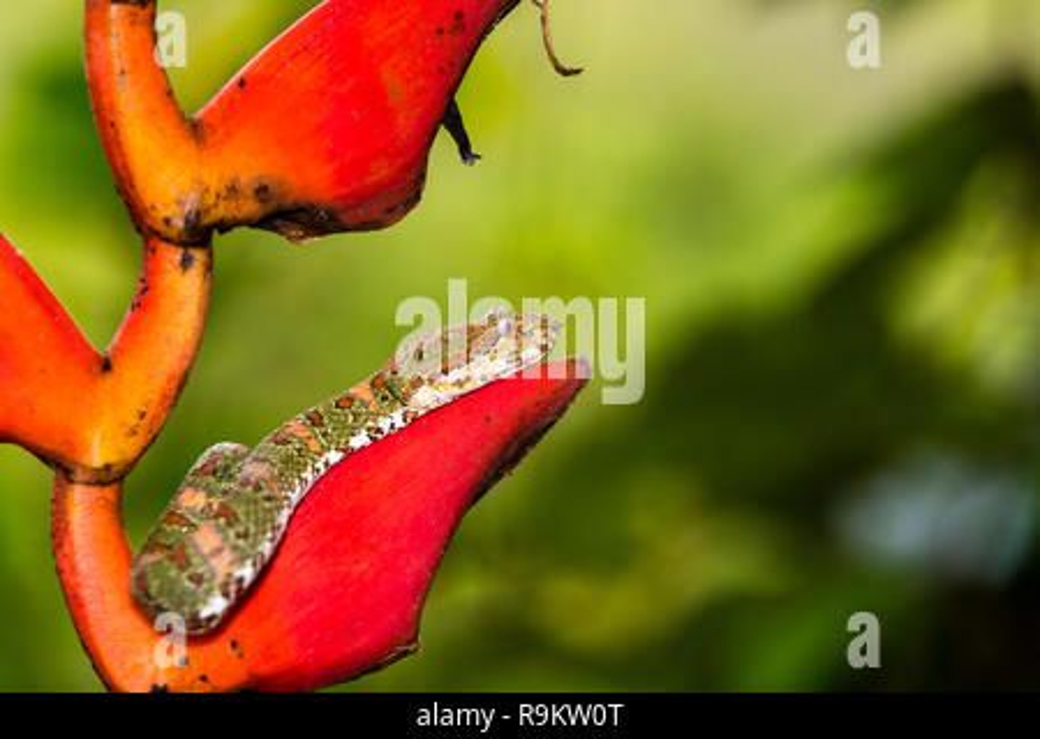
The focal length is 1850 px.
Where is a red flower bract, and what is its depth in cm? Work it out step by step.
Pixel: (322, 555)
Endpoints: (95, 661), (585, 375)
Size in pixels = √((585 − 95)² + (661 − 375)²) = 567 px
Physical size ≈ 9.0 cm
Depth = focal length × physical size / size in pixels = 1850 × 9.0 / 567 = 29.4 cm
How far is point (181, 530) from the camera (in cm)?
31.5
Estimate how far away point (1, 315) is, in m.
0.275
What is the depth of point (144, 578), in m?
0.289
